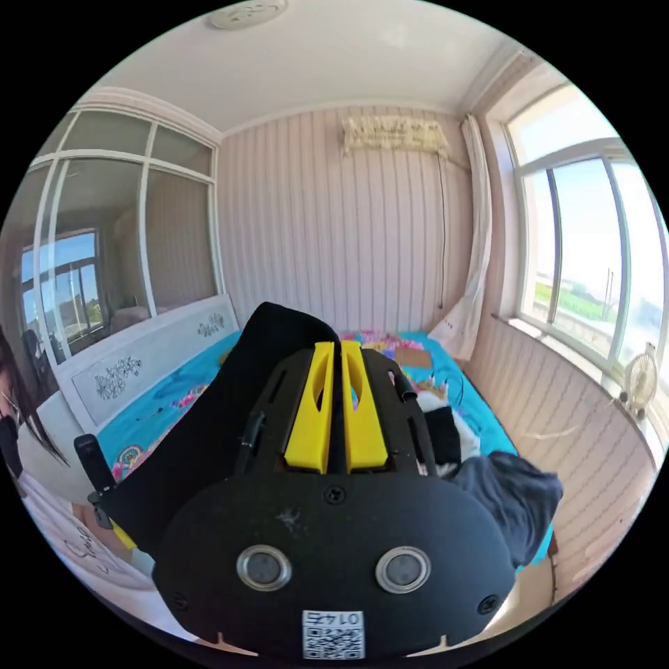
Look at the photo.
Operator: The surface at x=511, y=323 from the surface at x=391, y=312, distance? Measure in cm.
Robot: Roughly 119.3 cm.
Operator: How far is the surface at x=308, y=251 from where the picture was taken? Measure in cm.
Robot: Close to 185.0 cm.
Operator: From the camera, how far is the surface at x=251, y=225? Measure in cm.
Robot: Looks like 176.1 cm.
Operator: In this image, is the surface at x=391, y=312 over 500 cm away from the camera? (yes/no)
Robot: no
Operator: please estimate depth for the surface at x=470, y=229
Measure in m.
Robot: It's about 1.556 m away.
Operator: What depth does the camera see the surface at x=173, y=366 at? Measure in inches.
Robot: Approximately 54.1 in.
